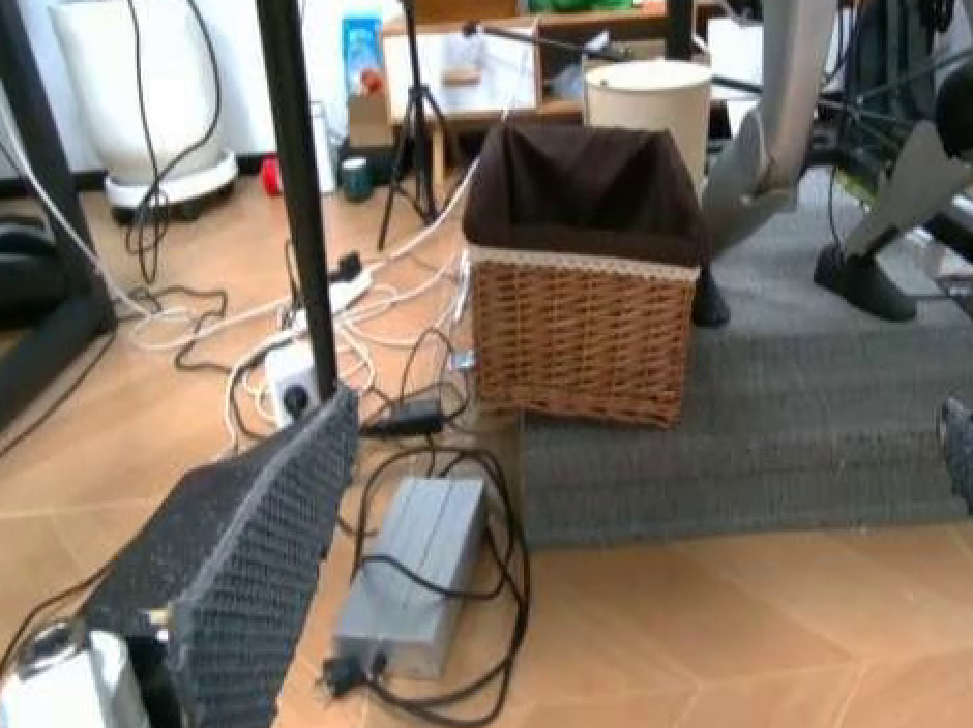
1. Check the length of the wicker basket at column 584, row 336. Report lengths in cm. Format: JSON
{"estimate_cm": 28.8}
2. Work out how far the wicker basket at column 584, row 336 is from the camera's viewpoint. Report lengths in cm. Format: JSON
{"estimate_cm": 91.3}
